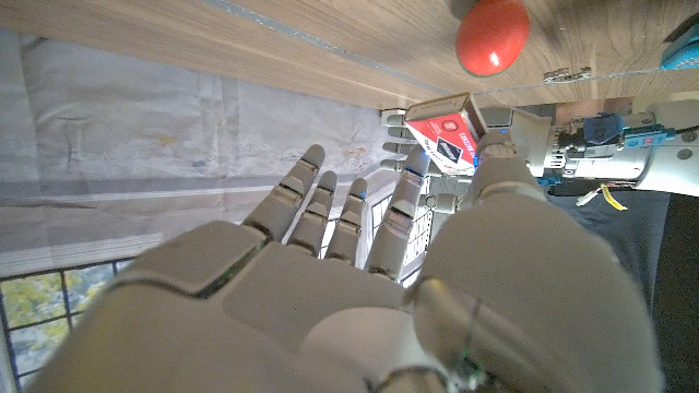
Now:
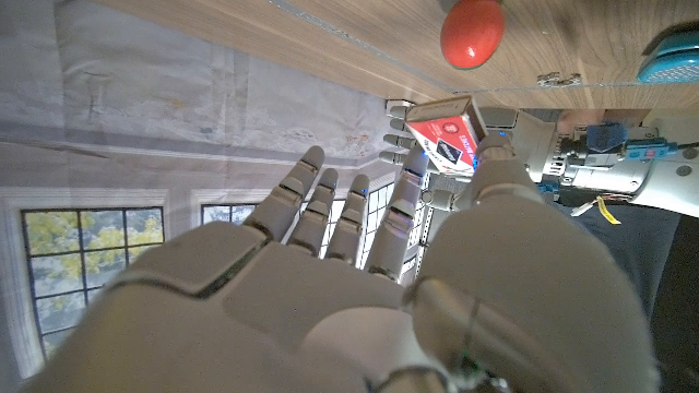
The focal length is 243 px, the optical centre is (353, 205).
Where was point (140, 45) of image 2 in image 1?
[120, 82]
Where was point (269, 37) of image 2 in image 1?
[259, 60]
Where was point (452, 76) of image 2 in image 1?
[454, 82]
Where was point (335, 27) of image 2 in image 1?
[332, 44]
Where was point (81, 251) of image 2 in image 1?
[67, 315]
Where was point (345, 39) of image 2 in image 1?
[342, 55]
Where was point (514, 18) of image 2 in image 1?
[532, 16]
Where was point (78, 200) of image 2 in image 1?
[60, 259]
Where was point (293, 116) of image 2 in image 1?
[288, 138]
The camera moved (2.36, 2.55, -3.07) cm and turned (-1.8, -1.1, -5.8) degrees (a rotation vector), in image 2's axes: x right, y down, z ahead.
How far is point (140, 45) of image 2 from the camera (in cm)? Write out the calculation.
Same point in image 1: (120, 82)
Lens distortion: small, but non-square pixels can throw off triangulation
Estimated depth ≈ 40.6 cm
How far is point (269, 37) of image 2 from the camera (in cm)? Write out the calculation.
Same point in image 1: (259, 60)
Lens distortion: small, but non-square pixels can throw off triangulation
Estimated depth ≈ 40.8 cm
